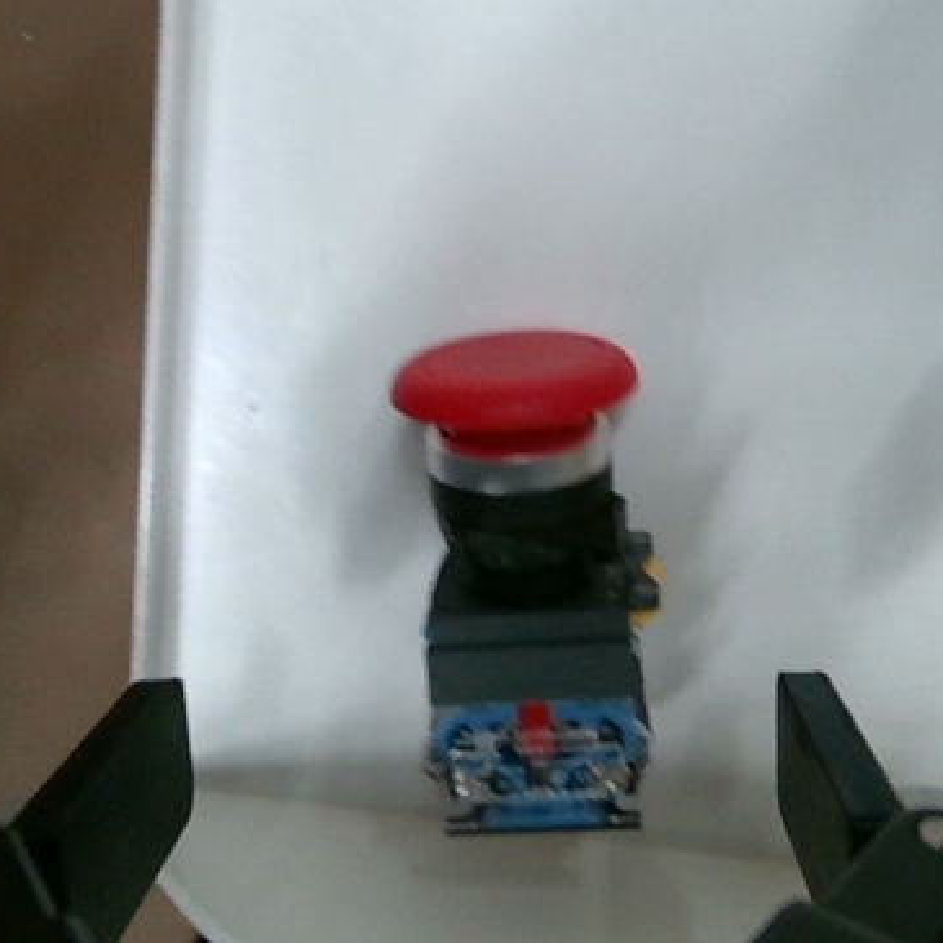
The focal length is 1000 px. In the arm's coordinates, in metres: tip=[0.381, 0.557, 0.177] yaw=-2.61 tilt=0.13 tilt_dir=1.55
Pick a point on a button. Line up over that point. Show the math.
Button: pixel (523, 533)
Going straight down, the gripper lands at: (524, 494)
Error right in the picture ~ 0.000 m
Error up in the picture ~ -0.010 m
Picture right, in the arm's axes = (cos(yaw), sin(yaw)) = (cos(-2.61), sin(-2.61)) = (-0.862, -0.507)
Picture up, in the arm's axes = (-sin(yaw), cos(yaw)) = (0.507, -0.862)
Move = error right * picture right + error up * picture up = 0.000 * (-0.862, -0.507) + (-0.010) * (0.507, -0.862) = (-0.005, 0.009) m
Goal = tip + move = (0.381, 0.557) + (-0.005, 0.009) = (0.376, 0.566) m
Distance to move = sqrt((-0.005)**2 + 0.009**2) = 0.010 m
Lined up to begin with (within 0.02 m)? 0.010 < 0.02, so yes
